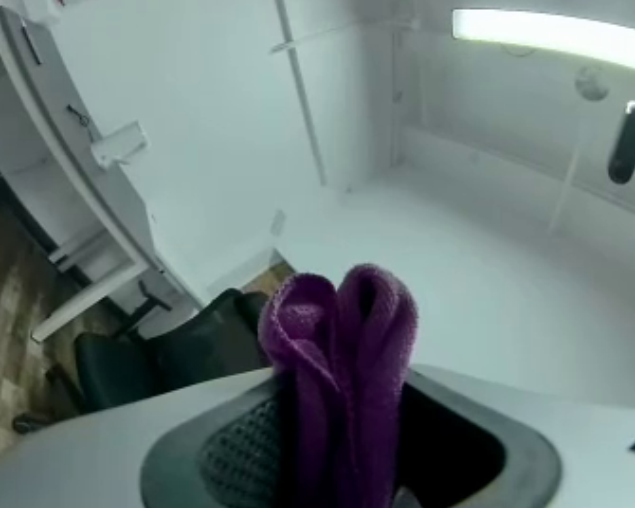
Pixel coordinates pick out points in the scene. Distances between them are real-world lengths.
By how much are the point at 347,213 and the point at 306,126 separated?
88.5cm

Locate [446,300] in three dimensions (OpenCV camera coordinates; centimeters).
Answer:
(86.1, 32.6, 182.0)

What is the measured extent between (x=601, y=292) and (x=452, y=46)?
87.39 inches

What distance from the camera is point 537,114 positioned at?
5.240 ft

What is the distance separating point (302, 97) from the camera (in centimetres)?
205.6

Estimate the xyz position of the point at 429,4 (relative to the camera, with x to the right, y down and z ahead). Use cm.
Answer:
(88.8, -206.9, 177.3)

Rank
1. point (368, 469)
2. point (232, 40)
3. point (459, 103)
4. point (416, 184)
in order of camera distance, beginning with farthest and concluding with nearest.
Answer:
point (416, 184)
point (459, 103)
point (232, 40)
point (368, 469)

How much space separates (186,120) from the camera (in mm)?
1691

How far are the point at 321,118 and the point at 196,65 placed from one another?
1.076 metres

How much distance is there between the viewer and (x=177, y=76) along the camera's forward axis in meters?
1.508

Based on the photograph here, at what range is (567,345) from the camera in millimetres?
1357

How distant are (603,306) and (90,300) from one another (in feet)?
9.758

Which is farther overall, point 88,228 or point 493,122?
point 493,122

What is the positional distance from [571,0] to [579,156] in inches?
41.47

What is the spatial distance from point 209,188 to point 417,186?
6.269ft

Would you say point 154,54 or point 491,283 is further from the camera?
point 491,283

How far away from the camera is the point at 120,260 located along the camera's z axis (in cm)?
190.8

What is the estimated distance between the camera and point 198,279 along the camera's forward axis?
2.151 m

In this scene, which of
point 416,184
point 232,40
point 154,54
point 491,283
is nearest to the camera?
point 154,54

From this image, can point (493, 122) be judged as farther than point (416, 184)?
No

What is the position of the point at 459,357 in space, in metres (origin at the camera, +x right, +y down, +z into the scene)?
(0.827, 0.630, 1.551)

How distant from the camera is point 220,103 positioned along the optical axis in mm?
1753

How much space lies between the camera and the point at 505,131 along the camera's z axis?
6.216 feet
